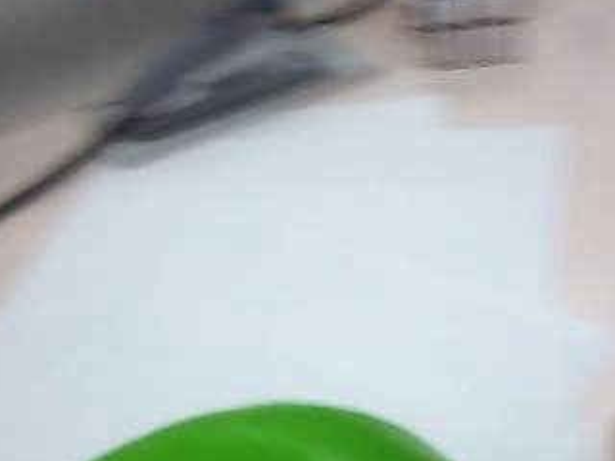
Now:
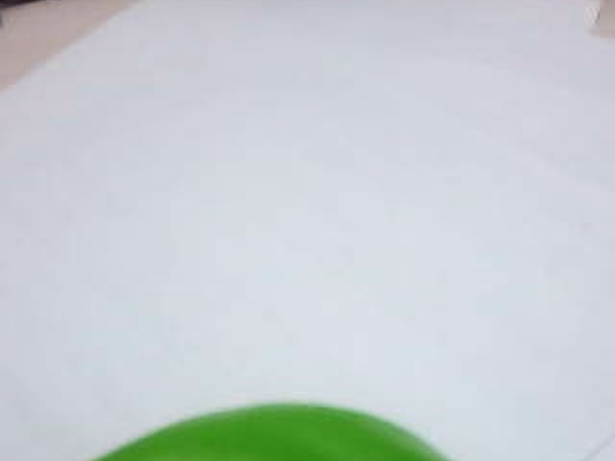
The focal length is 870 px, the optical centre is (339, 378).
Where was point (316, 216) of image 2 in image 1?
[260, 366]
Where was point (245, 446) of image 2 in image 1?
moved
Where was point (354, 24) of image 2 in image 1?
[252, 173]
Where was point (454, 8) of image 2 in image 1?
[330, 133]
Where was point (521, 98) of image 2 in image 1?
[399, 210]
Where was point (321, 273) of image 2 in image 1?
hidden
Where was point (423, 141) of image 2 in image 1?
[329, 273]
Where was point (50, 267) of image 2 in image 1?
out of view
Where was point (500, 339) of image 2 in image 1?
hidden
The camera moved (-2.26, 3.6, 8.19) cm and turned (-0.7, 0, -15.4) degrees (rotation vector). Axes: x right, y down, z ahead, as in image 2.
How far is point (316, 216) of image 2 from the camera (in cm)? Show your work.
Match in image 1: (260, 366)
Lens distortion: small
Corrected for the turn = (260, 366) rotated by (0.7, 0, 15.4) degrees = (267, 335)
Disparity in y = 335 - 216 = 119 px
Pixels from centre = 335 - 378 = -43 px
Depth = (focal length * move down - pixels from centre * move ahead) / disparity = (870 * 3.6 - (-43) * 8.19) / 119 = (3132 - (-352.17)) / 119 = 3484.17 / 119 = 29.3 cm
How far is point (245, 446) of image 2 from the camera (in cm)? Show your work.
Match in image 1: it moved, so can't triangulate
Depth by eye ≈ 10.1 cm
